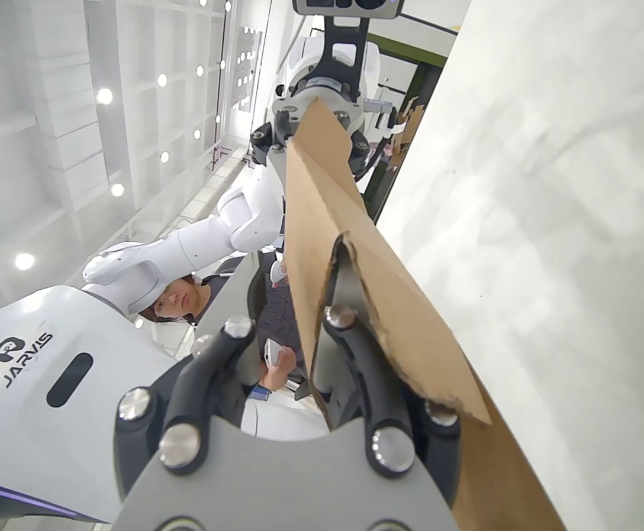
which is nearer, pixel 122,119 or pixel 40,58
pixel 40,58
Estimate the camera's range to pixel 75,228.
399 centimeters
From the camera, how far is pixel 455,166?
42 centimeters
